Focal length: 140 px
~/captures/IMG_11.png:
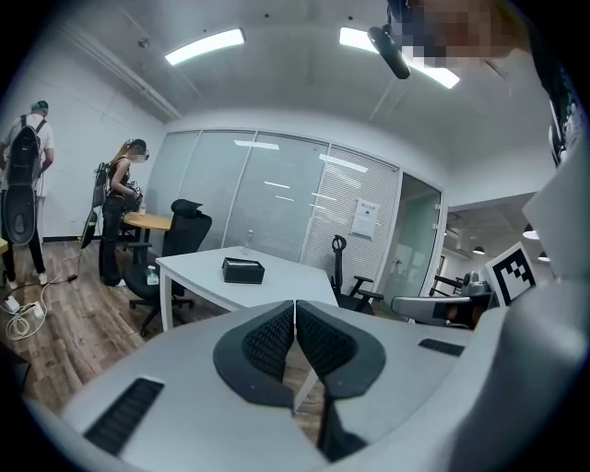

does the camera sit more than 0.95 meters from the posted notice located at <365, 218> Yep.
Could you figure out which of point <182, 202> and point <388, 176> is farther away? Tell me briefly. Of point <182, 202> and point <388, 176>, the more remote from the camera is point <388, 176>.
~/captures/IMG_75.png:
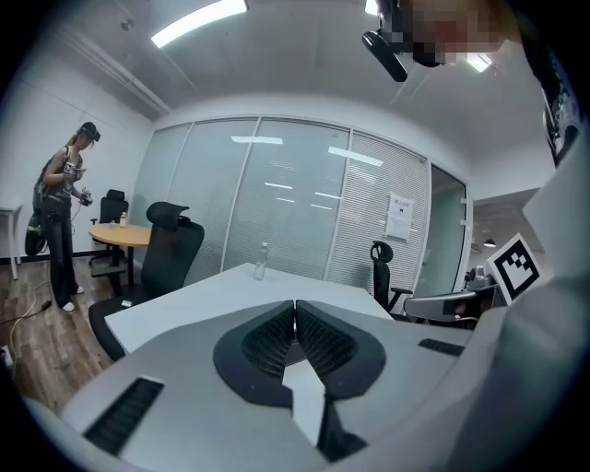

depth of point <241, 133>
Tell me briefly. From the viewpoint of this photo, point <241, 133> is 1.43 meters away.
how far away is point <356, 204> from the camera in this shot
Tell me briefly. The camera sees point <356, 204> at a depth of 1.33 meters.
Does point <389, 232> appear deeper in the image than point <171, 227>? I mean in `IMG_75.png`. Yep.
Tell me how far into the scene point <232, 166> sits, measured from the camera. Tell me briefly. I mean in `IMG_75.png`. The depth of point <232, 166> is 1.42 meters.
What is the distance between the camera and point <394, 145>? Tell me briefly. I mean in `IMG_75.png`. The depth of point <394, 145> is 1.30 meters.
